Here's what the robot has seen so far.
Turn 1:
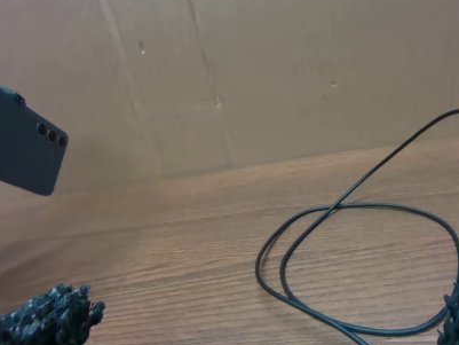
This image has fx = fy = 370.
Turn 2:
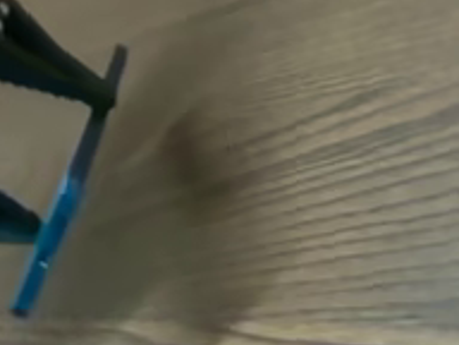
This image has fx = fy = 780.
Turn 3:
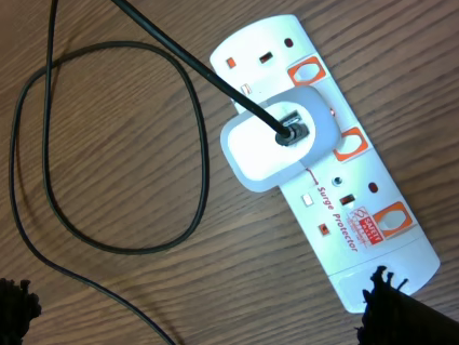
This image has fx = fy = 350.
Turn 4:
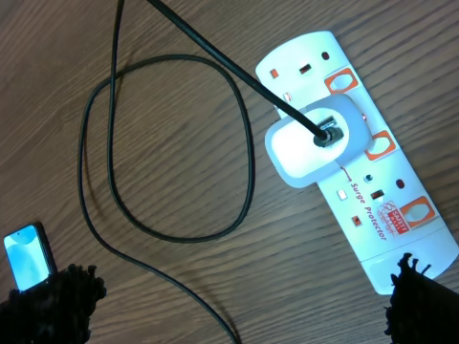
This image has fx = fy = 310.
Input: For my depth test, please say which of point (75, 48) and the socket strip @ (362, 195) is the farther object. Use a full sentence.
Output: Of point (75, 48) and the socket strip @ (362, 195), the one sitting further away is point (75, 48).
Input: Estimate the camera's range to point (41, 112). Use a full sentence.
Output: Point (41, 112) is at a depth of 39.7 centimeters.
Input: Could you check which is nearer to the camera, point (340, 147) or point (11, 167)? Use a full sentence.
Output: When point (340, 147) and point (11, 167) are compared by distance to the camera, the closer is point (340, 147).
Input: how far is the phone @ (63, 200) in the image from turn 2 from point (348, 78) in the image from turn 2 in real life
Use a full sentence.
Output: The vector from point (348, 78) in the image from turn 2 to the phone @ (63, 200) in the image from turn 2 has a length of 17.3 centimeters.
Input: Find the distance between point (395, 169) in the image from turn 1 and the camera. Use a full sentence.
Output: From where the picture was taken, point (395, 169) in the image from turn 1 is about 51.9 centimeters away.
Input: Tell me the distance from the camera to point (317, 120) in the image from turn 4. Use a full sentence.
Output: The image puts point (317, 120) in the image from turn 4 at a depth of 20.3 centimeters.
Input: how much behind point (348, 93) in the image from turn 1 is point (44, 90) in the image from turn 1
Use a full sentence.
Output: Along the optical axis, point (44, 90) in the image from turn 1 is offset behind point (348, 93) in the image from turn 1 by 10.9 centimeters.
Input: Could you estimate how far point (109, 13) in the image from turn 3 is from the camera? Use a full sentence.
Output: From where the picture was taken, point (109, 13) in the image from turn 3 is about 30.2 centimeters away.
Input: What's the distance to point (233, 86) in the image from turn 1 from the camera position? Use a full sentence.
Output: Measured from the camera, point (233, 86) in the image from turn 1 is 61.3 centimeters away.
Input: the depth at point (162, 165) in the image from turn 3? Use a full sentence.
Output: Point (162, 165) in the image from turn 3 is at a depth of 29.8 centimeters.
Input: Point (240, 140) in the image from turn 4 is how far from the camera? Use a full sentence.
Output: The z-distance from the camera to point (240, 140) in the image from turn 4 is 29.0 centimeters.
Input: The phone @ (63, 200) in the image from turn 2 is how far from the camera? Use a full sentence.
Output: The phone @ (63, 200) in the image from turn 2 appears at a camera distance of 31.4 centimeters.
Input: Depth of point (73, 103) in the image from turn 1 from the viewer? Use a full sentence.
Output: The camera sees point (73, 103) in the image from turn 1 at a depth of 68.6 centimeters.
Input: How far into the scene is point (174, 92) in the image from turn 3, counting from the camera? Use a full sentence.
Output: The depth at point (174, 92) in the image from turn 3 is 29.1 centimeters.
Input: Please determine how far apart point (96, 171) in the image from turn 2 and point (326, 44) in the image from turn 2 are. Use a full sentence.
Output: The direct distance between point (96, 171) in the image from turn 2 and point (326, 44) in the image from turn 2 works out to 19.2 centimeters.
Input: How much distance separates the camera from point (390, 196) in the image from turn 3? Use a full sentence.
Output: Point (390, 196) in the image from turn 3 is at a depth of 22.9 centimeters.
